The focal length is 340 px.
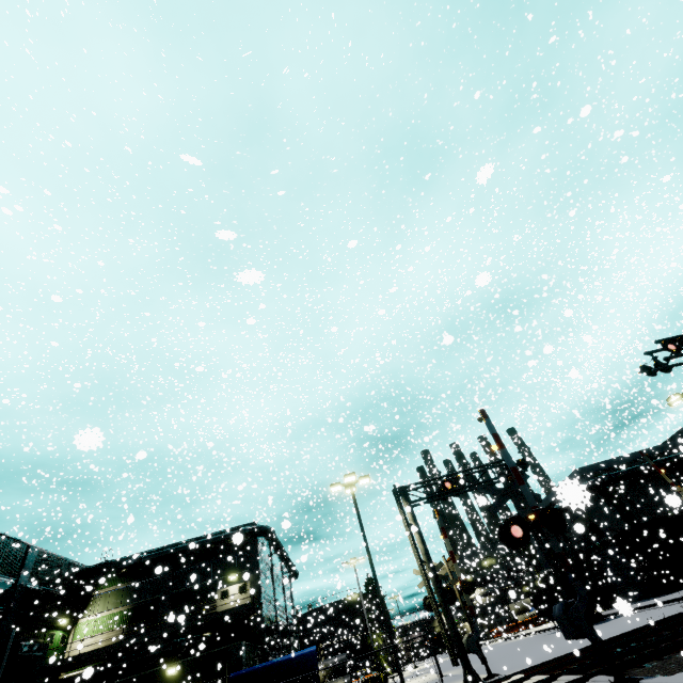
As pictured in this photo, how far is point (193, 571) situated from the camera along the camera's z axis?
32438 mm

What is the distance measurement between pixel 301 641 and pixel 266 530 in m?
45.5

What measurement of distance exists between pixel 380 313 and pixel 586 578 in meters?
35.2

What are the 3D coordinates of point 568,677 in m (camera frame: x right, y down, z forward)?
(6.96, 10.30, 10.48)

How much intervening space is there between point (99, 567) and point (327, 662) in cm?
2587

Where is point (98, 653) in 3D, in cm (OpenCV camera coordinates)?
(-1848, 2377, 2600)

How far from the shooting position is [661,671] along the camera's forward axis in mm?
8805

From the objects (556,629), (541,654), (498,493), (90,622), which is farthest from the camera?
(556,629)

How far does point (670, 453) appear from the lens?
35.9 m

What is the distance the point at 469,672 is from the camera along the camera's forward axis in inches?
590

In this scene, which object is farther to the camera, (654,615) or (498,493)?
(654,615)

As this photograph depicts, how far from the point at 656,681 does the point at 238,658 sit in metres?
23.7

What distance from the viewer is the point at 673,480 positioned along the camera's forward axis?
32000 millimetres

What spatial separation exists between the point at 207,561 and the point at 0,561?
15.2m

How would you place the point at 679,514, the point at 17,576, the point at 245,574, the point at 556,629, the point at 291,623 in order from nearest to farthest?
the point at 245,574, the point at 17,576, the point at 679,514, the point at 556,629, the point at 291,623

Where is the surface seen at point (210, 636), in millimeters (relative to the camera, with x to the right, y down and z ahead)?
(-10629, 23991, 27766)

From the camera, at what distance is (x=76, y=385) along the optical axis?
27.5 feet

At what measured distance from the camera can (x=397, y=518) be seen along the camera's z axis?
966 centimetres

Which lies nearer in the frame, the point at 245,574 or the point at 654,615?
the point at 245,574

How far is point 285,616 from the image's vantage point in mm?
41875

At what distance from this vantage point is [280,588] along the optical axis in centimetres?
4281

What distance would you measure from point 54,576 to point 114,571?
4912 millimetres

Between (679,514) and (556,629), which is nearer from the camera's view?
(679,514)
